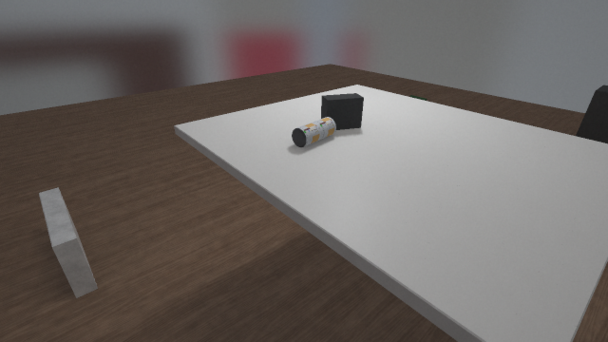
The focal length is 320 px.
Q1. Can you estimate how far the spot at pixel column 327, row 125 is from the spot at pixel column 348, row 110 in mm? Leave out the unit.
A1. 109

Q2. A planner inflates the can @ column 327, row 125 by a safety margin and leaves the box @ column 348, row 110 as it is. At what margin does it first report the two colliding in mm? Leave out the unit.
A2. 10

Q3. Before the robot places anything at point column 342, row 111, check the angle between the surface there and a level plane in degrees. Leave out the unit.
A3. 90

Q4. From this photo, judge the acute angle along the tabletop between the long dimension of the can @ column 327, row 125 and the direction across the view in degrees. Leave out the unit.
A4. 47

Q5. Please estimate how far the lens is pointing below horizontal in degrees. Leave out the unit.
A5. 28

